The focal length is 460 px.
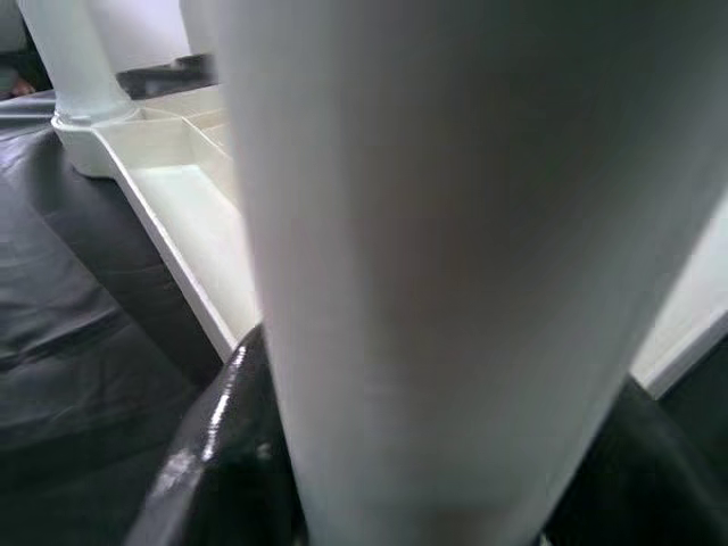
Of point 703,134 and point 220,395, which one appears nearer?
point 703,134

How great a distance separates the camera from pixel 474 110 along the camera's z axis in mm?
40

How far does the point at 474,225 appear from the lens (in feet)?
0.145

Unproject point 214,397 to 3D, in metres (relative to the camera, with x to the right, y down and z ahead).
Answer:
(-0.021, 0.018, 0.063)

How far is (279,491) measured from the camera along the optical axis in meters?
0.059

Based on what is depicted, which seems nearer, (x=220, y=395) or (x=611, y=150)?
(x=611, y=150)

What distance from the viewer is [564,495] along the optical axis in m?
0.064

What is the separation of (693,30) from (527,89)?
0.045ft

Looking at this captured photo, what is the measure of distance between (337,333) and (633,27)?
41mm

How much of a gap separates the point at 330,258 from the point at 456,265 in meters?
0.013

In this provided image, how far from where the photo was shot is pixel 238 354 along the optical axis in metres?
0.070

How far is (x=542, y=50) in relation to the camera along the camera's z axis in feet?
0.122

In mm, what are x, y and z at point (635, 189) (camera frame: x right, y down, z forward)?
(27, -8, 45)

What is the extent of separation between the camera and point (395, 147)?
0.043m

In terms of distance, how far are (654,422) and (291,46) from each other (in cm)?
6.5

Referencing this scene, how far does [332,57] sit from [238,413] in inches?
1.76

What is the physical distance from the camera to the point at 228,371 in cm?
6.8

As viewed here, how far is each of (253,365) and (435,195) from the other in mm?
39

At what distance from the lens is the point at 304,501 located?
6.2 centimetres

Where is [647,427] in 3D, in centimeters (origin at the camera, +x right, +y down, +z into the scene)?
(3.8, 2.1, 6.1)

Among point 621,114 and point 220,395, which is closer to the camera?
point 621,114
